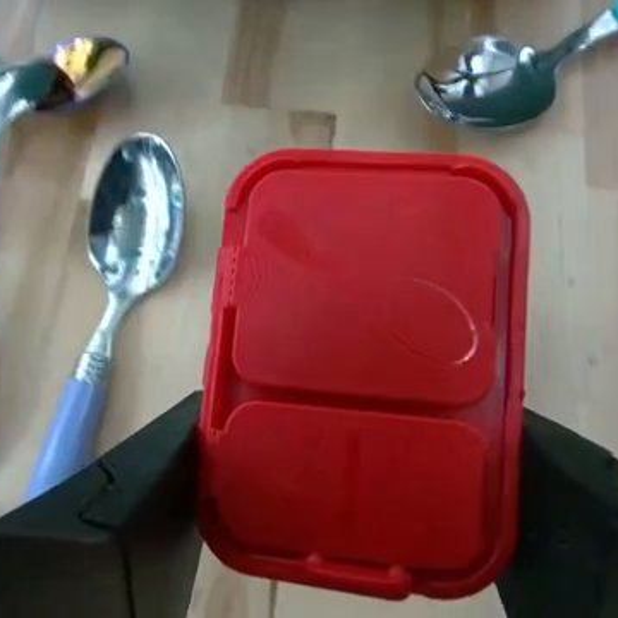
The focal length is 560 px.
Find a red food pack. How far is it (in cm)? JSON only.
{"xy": [363, 368], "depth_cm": 7.9}
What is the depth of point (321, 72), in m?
0.206
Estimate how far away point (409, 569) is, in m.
0.077
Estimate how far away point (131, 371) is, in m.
0.178
